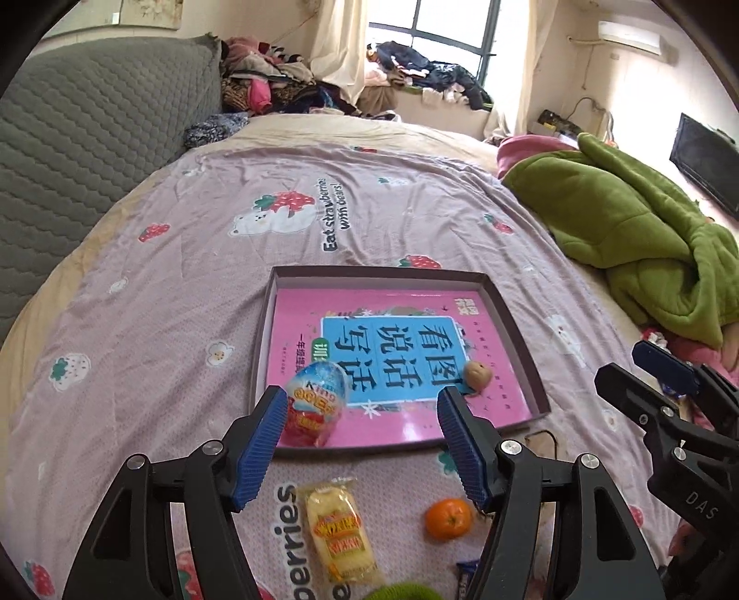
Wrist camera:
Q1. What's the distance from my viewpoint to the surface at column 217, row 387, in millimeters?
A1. About 250 mm.

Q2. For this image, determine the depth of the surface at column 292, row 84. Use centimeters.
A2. Looks like 129.6 cm.

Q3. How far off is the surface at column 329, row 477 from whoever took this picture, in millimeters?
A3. Somewhere near 215 mm.

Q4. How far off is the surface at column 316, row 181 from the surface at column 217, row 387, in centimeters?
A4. roughly 48.7 cm

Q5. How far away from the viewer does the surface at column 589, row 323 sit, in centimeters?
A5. Close to 38.4 cm.

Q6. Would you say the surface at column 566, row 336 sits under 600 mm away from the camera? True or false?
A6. True

